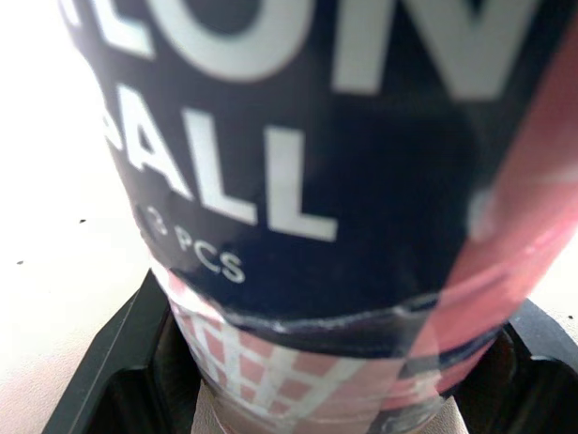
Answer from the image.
> I want to know how far pixel (220, 32) is from the camera. Answer in metres.
0.030
> is pixel (519, 78) closer than 0.05 metres to the camera
yes
> Does the gap between the lens and pixel (433, 85) exceed 0.041 metres?
no
> Say whether pixel (178, 84) is located less than 0.02 metres from the camera that shot this.
no
> distance from camera to pixel (533, 93)? Answer in metres.
0.029
> Could you estimate how far pixel (571, 355) is from the camera? Answer in metres.
0.057
